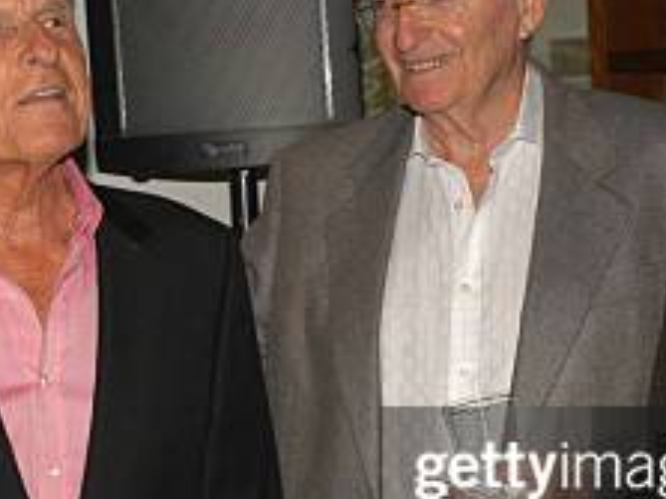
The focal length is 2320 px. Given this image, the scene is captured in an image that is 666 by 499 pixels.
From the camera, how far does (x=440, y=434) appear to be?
11.0 ft

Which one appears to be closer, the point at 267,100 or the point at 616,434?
the point at 616,434

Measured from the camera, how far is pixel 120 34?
4.45 metres

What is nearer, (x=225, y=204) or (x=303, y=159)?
(x=303, y=159)

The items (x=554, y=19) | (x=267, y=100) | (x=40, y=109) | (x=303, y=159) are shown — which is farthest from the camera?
(x=554, y=19)

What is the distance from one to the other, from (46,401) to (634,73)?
3278mm

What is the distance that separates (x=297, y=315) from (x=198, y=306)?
36 cm

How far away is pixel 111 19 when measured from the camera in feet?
14.6

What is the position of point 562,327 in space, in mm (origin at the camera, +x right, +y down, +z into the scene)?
(324, 110, 3298)

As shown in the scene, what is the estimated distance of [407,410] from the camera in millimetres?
3369

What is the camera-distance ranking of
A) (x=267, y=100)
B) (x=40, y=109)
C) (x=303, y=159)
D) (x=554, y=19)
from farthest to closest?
(x=554, y=19) → (x=267, y=100) → (x=303, y=159) → (x=40, y=109)

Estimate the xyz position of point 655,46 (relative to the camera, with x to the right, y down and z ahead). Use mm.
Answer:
(830, -523, 6051)

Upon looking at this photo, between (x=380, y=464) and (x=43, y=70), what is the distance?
0.76 m

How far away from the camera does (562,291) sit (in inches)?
131

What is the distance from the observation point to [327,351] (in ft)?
11.2

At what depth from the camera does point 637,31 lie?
6014 millimetres

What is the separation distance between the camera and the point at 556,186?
3401 mm

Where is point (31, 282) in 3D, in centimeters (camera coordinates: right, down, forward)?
(-41, 4, 312)

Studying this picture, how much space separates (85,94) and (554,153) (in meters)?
0.73

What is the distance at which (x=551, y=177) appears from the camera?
3410 millimetres

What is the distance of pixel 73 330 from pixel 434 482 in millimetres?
592

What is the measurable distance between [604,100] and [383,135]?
0.34 m

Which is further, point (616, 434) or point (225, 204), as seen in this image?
point (225, 204)
